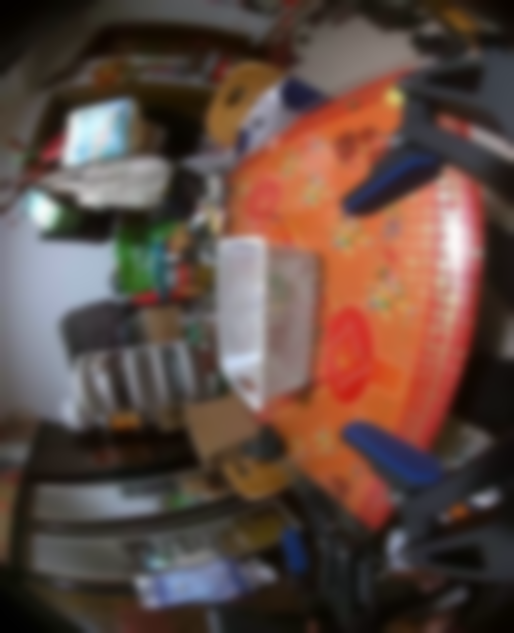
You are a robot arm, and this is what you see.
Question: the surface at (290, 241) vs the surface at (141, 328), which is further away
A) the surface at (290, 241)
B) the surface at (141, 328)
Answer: B

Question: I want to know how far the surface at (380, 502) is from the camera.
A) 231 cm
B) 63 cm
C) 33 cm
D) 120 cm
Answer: C

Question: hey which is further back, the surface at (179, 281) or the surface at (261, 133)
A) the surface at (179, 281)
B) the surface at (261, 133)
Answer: A

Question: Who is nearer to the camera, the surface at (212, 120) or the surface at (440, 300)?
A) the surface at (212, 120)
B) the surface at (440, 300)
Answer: B

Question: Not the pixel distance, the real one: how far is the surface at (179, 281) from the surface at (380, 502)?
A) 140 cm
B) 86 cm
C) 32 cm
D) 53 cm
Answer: B

